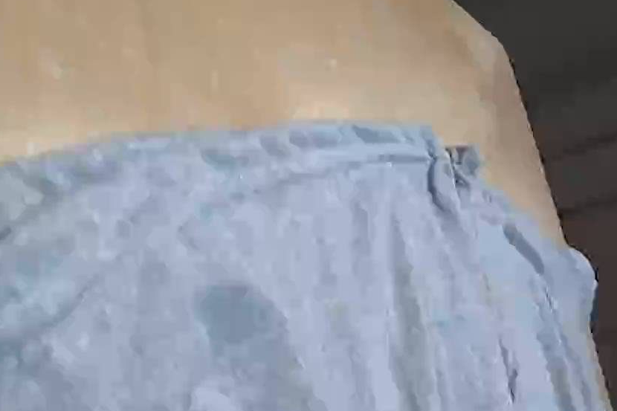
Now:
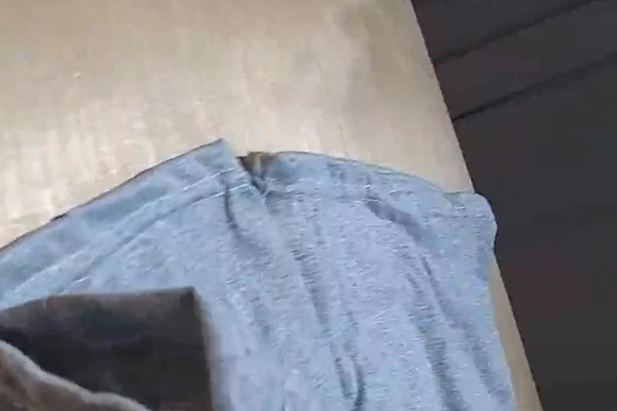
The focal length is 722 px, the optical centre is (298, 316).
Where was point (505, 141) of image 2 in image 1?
hidden
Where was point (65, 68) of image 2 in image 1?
[325, 59]
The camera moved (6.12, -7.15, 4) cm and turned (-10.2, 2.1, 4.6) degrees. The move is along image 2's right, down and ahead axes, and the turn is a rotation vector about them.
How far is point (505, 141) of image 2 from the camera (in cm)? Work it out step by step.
Same point in image 1: hidden, so can't triangulate
Depth ≈ 99.4 cm
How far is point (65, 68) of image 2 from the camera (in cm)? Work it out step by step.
Same point in image 1: (325, 59)
Lens distortion: small
Without the rotation = (325, 59) rotated by (10.2, -2.1, -4.6) degrees = (272, -98)
Parallax in x = 272 - 65 = 207 px
Pixels from centre = 272 - 298 = -26 px
Depth = (focal length * move right - pixels from centre * move ahead) / parallax = (722 * 6.12 - (-26) * 4) / 207 = (4418.64 - (-104)) / 207 = 4522.64 / 207 = 21.8 cm
